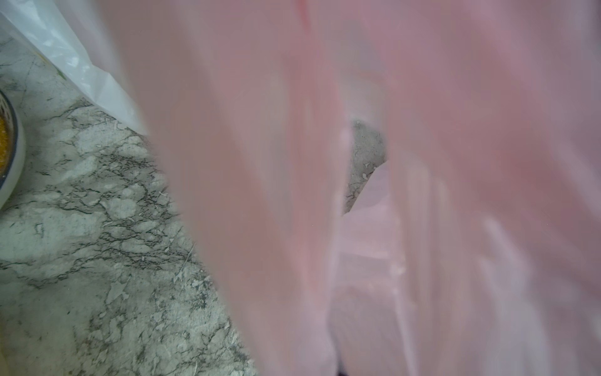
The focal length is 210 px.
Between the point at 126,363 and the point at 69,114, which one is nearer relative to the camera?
the point at 126,363

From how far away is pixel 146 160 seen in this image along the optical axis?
249 millimetres

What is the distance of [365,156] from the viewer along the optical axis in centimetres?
25.5

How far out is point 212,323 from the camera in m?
0.210

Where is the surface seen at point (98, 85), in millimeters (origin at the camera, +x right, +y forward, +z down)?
(-177, 178, -84)

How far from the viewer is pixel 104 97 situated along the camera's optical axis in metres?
0.185

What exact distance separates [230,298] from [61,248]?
0.185 metres

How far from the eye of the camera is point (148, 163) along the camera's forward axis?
0.248 meters

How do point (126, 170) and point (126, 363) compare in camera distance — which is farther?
point (126, 170)

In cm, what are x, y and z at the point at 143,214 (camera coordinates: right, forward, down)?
(-18.2, 23.3, 2.4)

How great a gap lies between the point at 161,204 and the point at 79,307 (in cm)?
11.4

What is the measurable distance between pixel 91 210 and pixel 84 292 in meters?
0.079

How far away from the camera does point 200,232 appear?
0.219m

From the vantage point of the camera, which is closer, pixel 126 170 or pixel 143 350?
pixel 143 350

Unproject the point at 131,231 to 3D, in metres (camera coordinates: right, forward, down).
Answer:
(-0.190, 0.227, 0.040)

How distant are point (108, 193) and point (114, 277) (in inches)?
3.40

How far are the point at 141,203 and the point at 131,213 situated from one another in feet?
0.044

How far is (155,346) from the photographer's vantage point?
0.662ft

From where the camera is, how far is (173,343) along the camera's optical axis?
0.203 meters

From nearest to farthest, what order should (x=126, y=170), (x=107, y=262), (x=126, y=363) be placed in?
(x=126, y=363) → (x=107, y=262) → (x=126, y=170)

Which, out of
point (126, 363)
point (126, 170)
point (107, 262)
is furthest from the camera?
point (126, 170)

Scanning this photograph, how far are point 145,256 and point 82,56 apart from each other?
17.4cm

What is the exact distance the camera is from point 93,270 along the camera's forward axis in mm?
214
